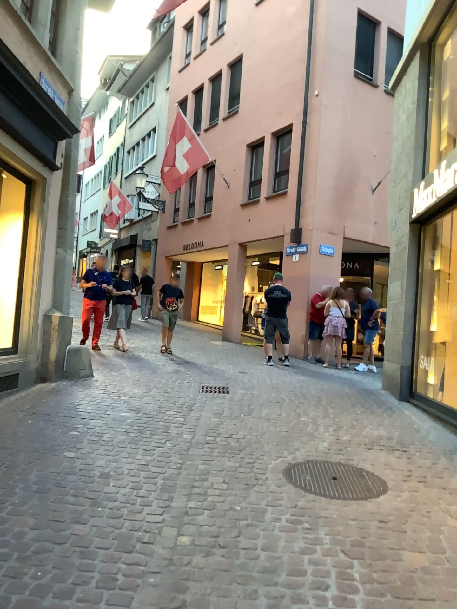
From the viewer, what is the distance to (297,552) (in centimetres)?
250

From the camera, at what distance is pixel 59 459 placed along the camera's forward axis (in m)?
3.51

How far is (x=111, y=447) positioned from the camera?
3.88 meters

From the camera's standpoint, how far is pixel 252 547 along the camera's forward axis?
253 cm

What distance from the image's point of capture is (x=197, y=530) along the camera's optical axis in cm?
267

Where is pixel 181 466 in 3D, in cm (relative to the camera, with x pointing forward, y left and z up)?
(361, 33, -120)

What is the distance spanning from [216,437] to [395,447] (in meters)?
1.55

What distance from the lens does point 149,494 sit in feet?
10.1

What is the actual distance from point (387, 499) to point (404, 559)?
77 cm

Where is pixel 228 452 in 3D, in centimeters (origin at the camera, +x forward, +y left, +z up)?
(400, -1, -122)

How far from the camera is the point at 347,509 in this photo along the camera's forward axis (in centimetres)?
306

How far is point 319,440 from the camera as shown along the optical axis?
4469mm

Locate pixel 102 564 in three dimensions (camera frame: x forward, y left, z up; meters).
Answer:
(2.30, 0.57, -1.21)

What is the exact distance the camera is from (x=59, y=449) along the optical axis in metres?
3.69

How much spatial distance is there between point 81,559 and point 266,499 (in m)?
1.23
